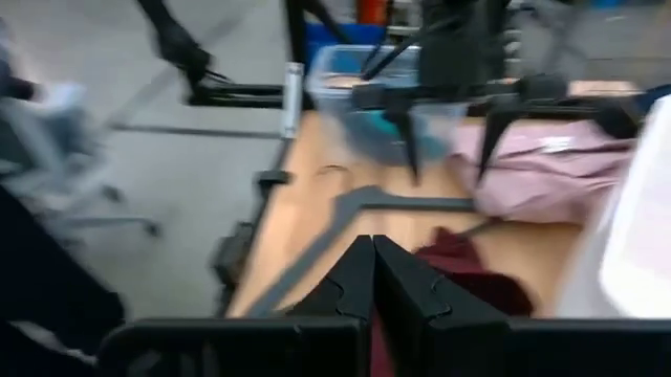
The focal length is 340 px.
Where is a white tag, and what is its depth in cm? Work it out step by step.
Pixel: (556, 142)
Endpoints: (542, 144), (570, 144)
Size in pixels = 570 - 542 = 28 px
True size ≈ 4.2 cm
Depth = focal length × true size / size in pixels = 340 × 4.2 / 28 = 51.0 cm
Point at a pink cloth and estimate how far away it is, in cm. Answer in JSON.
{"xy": [558, 163], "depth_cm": 50.6}
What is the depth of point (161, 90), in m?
2.63
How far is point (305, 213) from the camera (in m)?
0.52
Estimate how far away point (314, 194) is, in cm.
55.2
